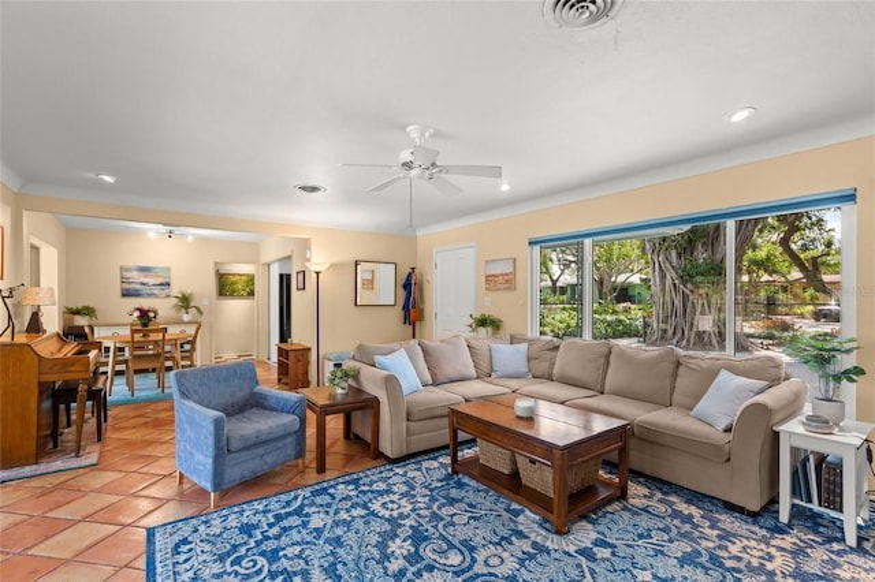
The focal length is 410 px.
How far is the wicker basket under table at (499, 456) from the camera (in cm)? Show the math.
Endpoints: (477, 450), (516, 466)
Physical span: about 30.4 cm
Span in the image = sqrt((516 - 477)^2 + (466 - 450)^2) = 42 px
Distance from the camera = focal length * physical span / span in the image = 410 * 30.4 / 42 = 296.8 cm
